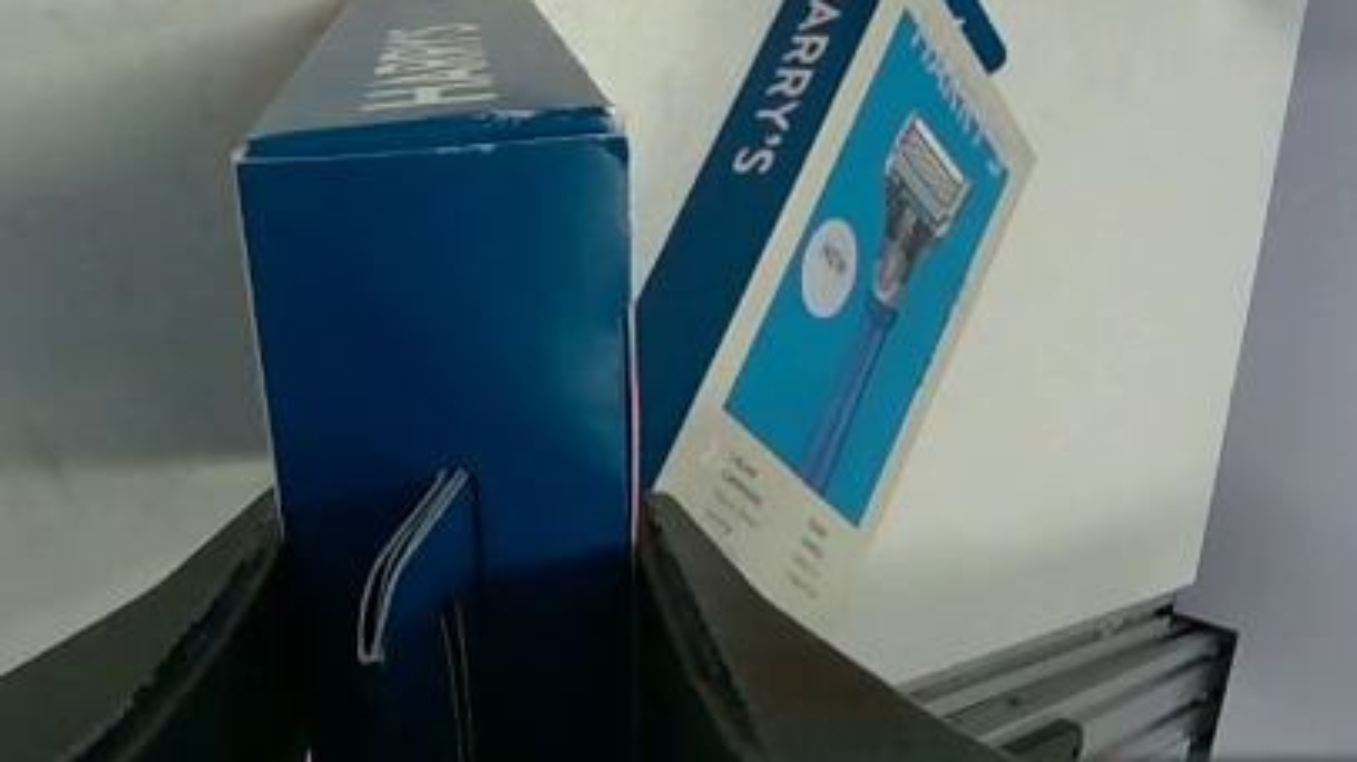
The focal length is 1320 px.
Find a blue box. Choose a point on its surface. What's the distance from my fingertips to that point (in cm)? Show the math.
Where the fingertips would meet: at (483, 510), depth ≈ 14.9 cm
Blue box: at (436, 208), depth ≈ 11.5 cm
Ahead = object depth - fingertip depth = 11.5 - 14.9 = -3.4 cm
Right of the fingertips ≈ -0.3 cm
Down from the fingertips ≈ -3.0 cm
Distance = sqrt(ahead^2 + right^2 + down^2) = sqrt((-3.4)^2 + (-0.3)^2 + (-3.0)^2) = 4.5 cm
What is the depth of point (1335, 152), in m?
0.765
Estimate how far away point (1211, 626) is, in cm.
81.5
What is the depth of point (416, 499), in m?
0.124
